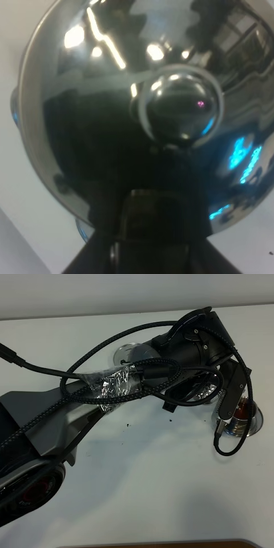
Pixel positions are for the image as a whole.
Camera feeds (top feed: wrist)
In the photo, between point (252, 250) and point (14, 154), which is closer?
point (252, 250)

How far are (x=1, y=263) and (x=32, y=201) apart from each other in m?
0.102

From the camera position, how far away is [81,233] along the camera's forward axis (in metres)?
0.344

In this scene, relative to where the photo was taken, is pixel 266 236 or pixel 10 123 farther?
pixel 10 123

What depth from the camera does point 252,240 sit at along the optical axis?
26.1 centimetres

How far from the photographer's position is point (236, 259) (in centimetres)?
28.4

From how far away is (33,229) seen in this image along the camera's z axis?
37.7 centimetres

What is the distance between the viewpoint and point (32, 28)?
22.9 centimetres

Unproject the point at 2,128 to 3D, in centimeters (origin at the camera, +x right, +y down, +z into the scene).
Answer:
(-12.0, -0.7, 31.0)

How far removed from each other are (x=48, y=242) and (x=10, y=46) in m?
0.224

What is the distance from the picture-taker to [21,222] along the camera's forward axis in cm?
37.8

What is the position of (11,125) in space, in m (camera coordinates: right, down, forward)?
(-0.109, -0.010, 0.304)

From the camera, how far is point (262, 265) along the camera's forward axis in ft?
0.897

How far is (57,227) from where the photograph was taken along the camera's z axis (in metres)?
0.361

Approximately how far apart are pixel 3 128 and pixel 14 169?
0.154ft

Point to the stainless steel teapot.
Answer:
(169,109)

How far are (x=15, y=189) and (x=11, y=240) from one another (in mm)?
77
